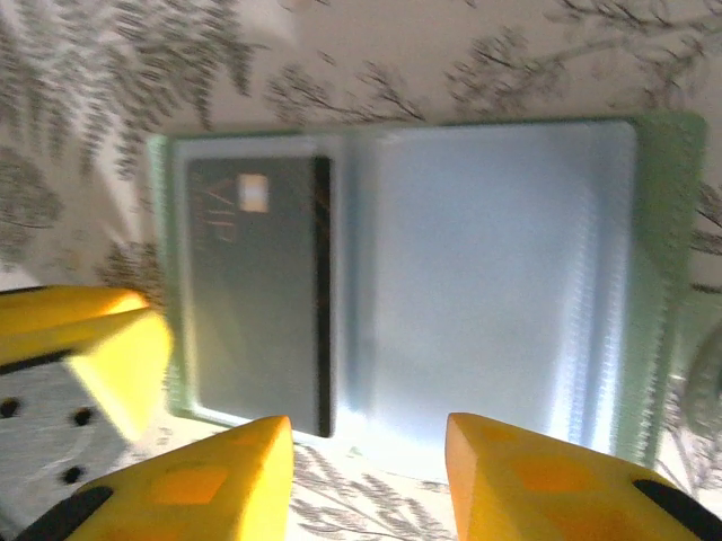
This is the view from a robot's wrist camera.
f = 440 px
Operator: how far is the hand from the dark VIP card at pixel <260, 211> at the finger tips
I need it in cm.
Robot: 8.4 centimeters
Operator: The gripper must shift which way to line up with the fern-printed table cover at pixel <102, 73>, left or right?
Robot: left
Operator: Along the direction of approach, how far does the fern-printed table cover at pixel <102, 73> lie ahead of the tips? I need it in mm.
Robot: 111 millimeters
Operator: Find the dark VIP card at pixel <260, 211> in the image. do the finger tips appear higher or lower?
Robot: lower
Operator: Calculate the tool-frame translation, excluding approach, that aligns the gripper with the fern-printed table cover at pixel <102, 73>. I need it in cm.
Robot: left by 9.9 centimeters, up by 6.9 centimeters
